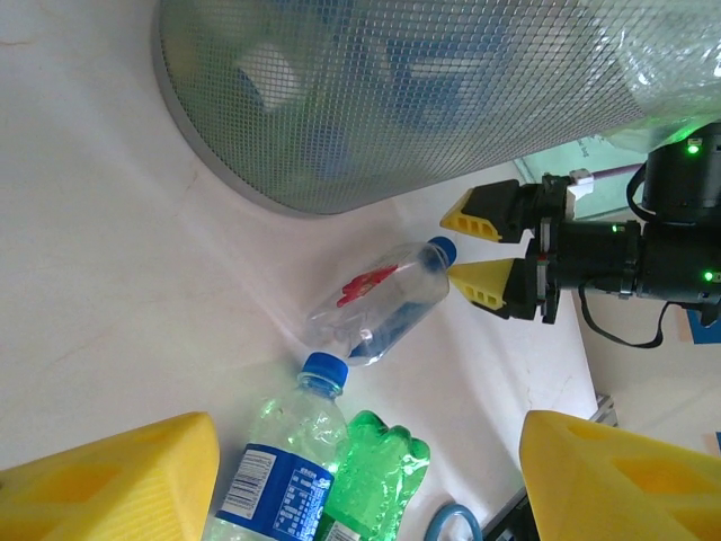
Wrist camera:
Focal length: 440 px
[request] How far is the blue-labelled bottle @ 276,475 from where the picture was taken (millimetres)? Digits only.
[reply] 238
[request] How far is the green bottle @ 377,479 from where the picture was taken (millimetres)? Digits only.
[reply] 274
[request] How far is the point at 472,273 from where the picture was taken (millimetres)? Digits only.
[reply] 405
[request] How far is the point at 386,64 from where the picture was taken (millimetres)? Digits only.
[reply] 183
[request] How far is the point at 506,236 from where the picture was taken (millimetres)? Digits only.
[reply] 337
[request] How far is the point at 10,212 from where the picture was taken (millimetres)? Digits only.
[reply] 218
